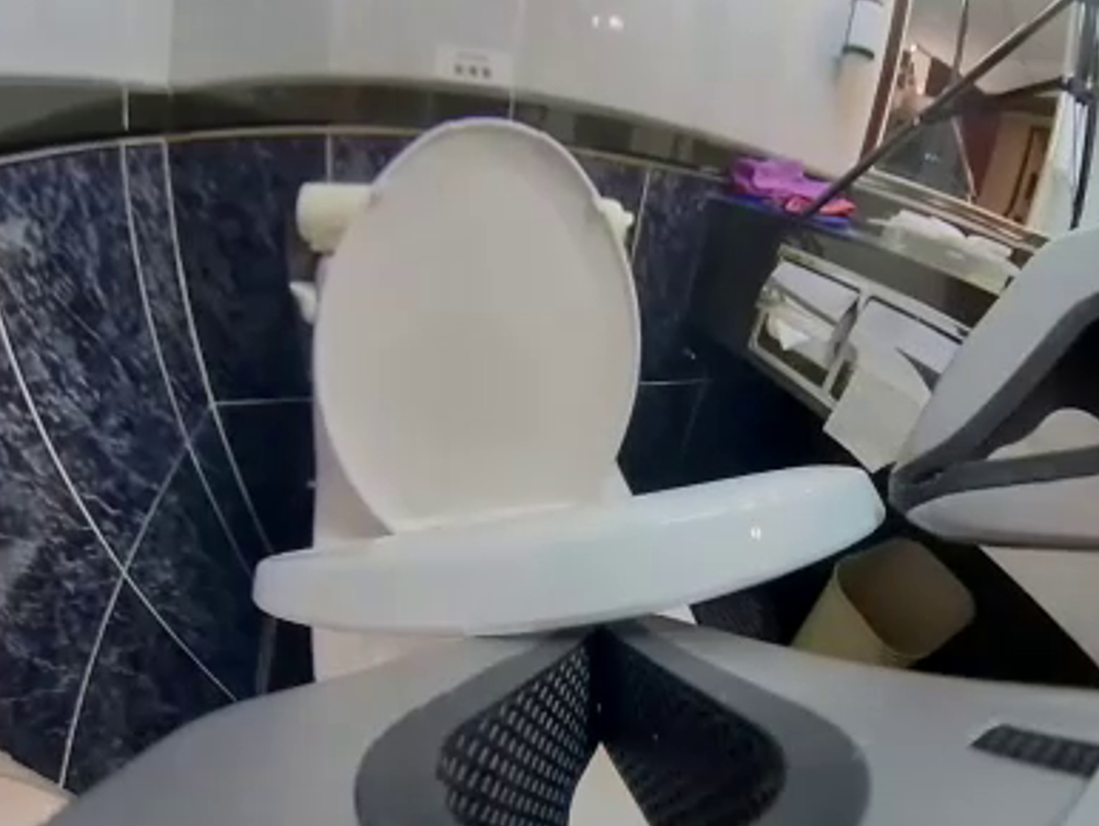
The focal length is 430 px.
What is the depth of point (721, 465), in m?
1.075
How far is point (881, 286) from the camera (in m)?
0.421
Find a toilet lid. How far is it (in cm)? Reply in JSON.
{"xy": [476, 331], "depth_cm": 44.2}
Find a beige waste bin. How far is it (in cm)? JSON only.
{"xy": [889, 605], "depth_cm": 71.1}
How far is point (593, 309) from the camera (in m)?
0.476
